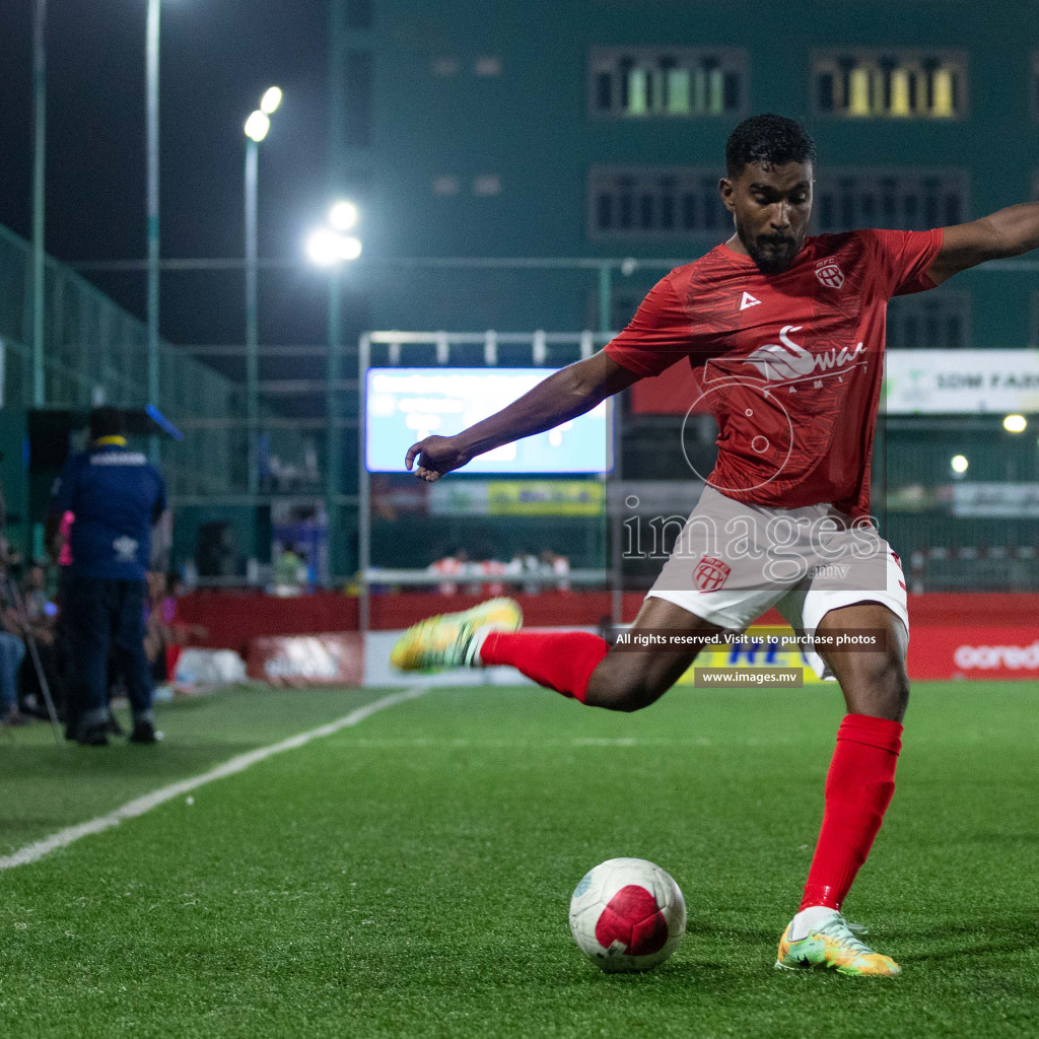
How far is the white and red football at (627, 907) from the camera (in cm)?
367.4
